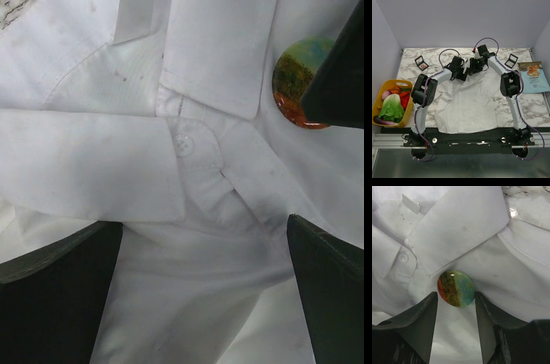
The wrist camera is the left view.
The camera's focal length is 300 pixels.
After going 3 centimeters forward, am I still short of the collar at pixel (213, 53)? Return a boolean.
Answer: true
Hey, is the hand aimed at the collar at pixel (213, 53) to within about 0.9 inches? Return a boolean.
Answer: false
